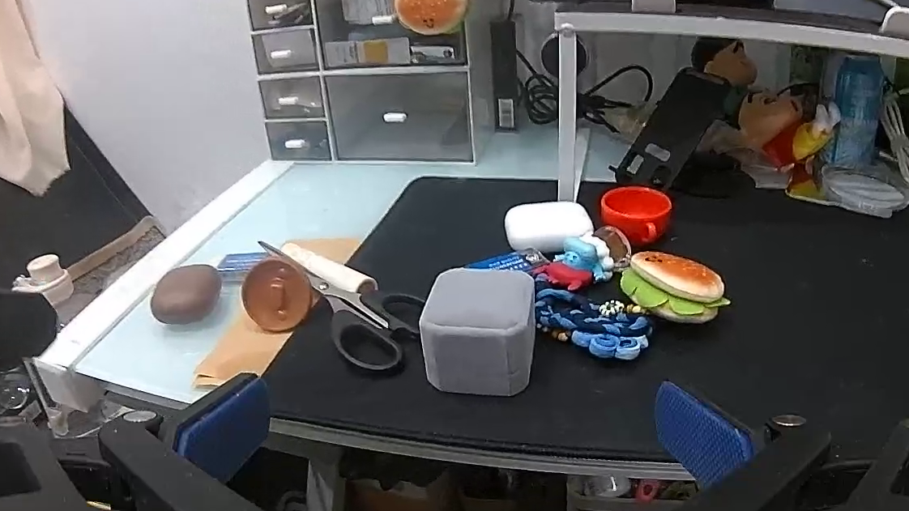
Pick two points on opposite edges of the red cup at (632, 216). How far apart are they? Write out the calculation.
Actual size ≈ 4.9 cm
Edges: (598, 211), (670, 222)
Size in pixels = √((670 − 598)² + (222 − 211)²) = 73 px
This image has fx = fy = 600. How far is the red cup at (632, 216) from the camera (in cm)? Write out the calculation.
Depth = focal length × actual size / size in pixels = 600 × 4.9 / 73 = 40.3 cm
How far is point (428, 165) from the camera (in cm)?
56.8
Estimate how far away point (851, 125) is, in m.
0.470
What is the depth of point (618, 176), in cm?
49.5
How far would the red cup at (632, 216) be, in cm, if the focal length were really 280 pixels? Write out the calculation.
Depth = focal length × actual size / size in pixels = 280 × 4.9 / 73 = 18.8 cm
